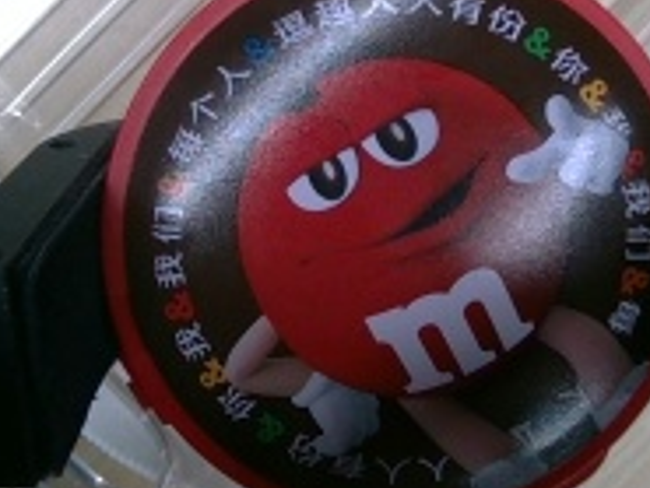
1. Does the gap between the lens and point [61, 198] exceed 4.8 cm? Write 1 for yes and 0 for no.
1
2. How far is point [15, 416] from me, looking through this camera, in centimetres?
7.2 cm
3. Find the depth of point [360, 268]. Use centimetres.
7.7 cm
4. i need the depth for point [328, 71]
Use centimetres.
7.5 cm
5. what's the real distance point [15, 416] to point [360, 268]
Use centimetres.
3.5 cm
